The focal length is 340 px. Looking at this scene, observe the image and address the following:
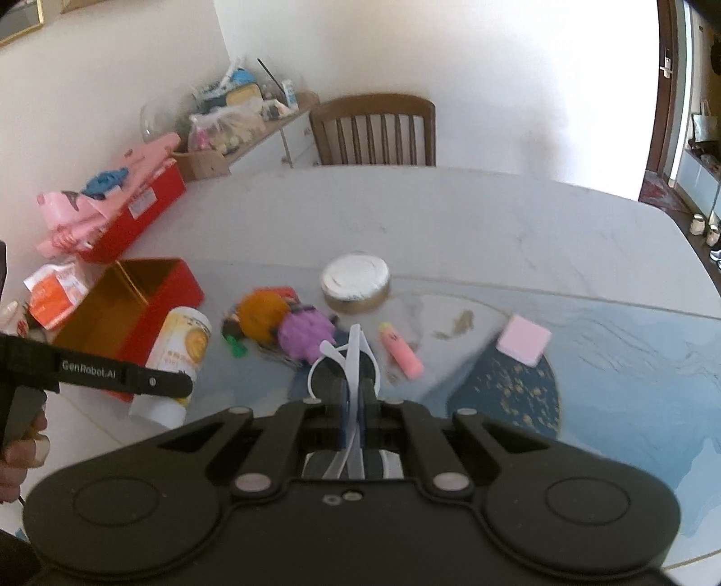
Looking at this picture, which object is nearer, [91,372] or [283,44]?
[91,372]

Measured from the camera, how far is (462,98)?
0.96m

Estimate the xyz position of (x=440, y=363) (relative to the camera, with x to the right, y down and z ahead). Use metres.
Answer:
(0.079, 0.051, 0.298)

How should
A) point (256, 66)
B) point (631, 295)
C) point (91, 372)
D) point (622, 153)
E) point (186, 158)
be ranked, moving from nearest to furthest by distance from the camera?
point (91, 372), point (631, 295), point (186, 158), point (622, 153), point (256, 66)

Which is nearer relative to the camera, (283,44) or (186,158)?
(186,158)

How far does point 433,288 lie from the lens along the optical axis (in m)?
0.36

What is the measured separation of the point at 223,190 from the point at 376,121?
26.98 inches

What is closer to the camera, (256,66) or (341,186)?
(341,186)

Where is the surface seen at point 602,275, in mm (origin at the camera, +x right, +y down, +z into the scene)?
(307, -40, 331)

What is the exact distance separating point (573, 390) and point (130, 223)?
80.4cm

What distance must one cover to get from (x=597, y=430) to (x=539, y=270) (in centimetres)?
20.3

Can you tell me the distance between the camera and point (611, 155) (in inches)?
34.51

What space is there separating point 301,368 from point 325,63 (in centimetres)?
116.4

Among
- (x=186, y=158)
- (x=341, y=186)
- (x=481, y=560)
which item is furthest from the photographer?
(x=186, y=158)

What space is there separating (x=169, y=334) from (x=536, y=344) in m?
0.32

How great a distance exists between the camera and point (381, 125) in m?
1.07

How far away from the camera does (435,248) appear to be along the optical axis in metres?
0.41

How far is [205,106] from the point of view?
0.86 meters

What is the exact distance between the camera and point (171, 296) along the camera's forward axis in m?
0.36

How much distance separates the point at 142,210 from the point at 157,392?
2.031ft

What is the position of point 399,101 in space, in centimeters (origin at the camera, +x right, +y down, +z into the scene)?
(14.9, -69.3, 96.8)

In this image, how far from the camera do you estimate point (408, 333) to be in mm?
330

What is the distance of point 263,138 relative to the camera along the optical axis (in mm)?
858
